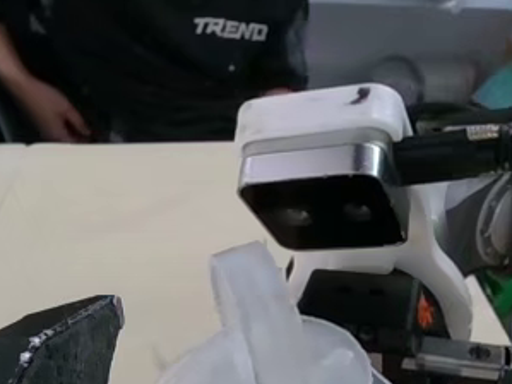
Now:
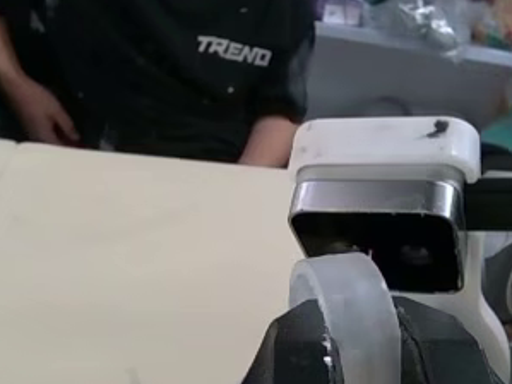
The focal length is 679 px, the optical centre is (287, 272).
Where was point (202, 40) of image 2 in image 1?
[199, 22]
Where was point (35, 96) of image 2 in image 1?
[43, 97]
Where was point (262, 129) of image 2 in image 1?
hidden
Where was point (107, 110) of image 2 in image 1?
[113, 102]
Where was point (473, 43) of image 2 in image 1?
out of view
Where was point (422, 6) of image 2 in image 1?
out of view
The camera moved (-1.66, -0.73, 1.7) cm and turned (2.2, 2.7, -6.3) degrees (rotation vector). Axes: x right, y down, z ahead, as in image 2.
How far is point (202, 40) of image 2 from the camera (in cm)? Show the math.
In image 1: (199, 22)
Lens distortion: small
Corrected for the turn = (199, 22) rotated by (-2.2, -2.7, 6.3) degrees = (194, 40)
Shift in x = 194 − 202 = -8 px, too small to triangulate
Estimated depth ≈ 94.1 cm
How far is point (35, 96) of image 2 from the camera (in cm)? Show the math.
In image 1: (43, 97)
Lens distortion: small
Corrected for the turn = (43, 97) rotated by (-2.2, -2.7, 6.3) degrees = (29, 94)
Shift in x = 29 − 35 = -6 px, too small to triangulate
Estimated depth ≈ 98.5 cm
